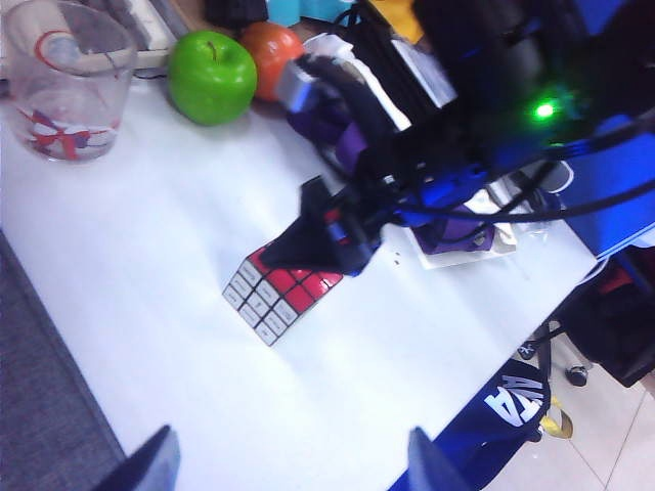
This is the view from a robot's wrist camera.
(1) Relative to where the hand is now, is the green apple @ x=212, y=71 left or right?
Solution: Left.
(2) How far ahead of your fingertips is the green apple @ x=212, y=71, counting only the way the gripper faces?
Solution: Approx. 36.4 centimetres.
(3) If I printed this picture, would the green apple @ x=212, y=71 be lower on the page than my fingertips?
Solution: No.
